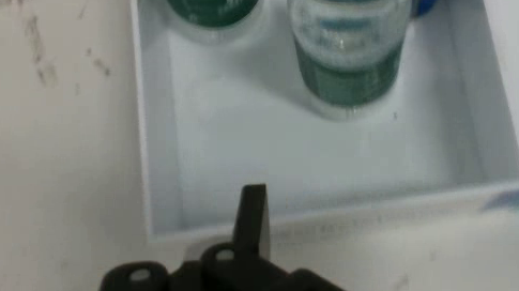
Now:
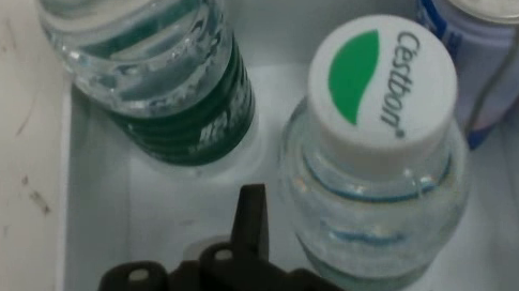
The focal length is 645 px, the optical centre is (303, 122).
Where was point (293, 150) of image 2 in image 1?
out of view
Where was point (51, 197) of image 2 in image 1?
[110, 63]
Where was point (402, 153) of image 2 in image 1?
out of view
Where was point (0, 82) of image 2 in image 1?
out of view
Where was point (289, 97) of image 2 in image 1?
out of view
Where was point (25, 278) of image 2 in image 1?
[95, 121]
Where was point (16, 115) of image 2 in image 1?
[76, 4]
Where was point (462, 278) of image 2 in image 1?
[417, 105]
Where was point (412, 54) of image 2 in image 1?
out of view
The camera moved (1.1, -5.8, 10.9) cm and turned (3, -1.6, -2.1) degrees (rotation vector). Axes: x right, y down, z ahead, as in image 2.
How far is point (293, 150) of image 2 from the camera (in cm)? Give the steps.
Match in image 1: out of view, so can't triangulate
Estimated depth ≈ 17.0 cm
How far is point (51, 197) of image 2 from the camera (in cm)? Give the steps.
Match in image 1: (110, 63)
Lens distortion: small
With the camera's turn undone = (110, 63) rotated by (-3, 1.6, 2.1) degrees = (132, 91)
Shift in y = 91 − 197 = -106 px
Pixels from centre = 91 − 122 = -31 px
Depth = (focal length × move down − pixels from centre × move ahead) ÷ shift = (645 × (-5.8) − (-31) × 10.9) ÷ (-106) = (-3741 − (-337.9)) ÷ (-106) = -3403.1 ÷ (-106) = 32.1 cm
